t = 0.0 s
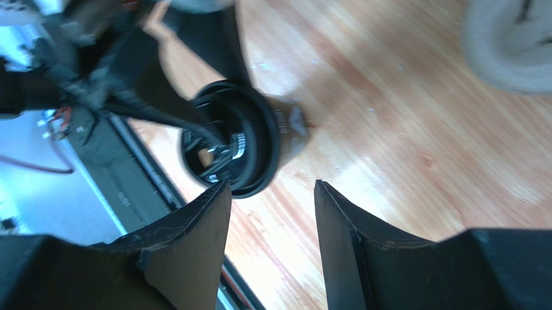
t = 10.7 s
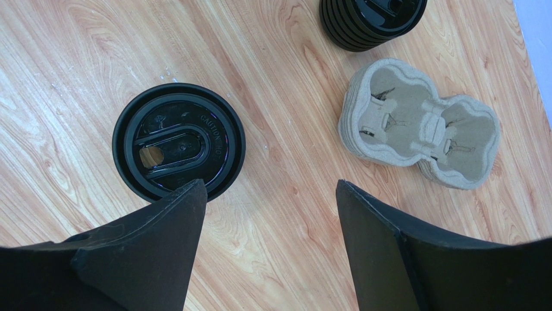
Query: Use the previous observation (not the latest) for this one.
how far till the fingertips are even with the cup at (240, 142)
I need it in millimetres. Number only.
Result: 42
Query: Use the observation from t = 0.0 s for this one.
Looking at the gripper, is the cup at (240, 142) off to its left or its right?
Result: left
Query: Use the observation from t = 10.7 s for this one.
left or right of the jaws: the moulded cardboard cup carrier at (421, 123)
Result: right
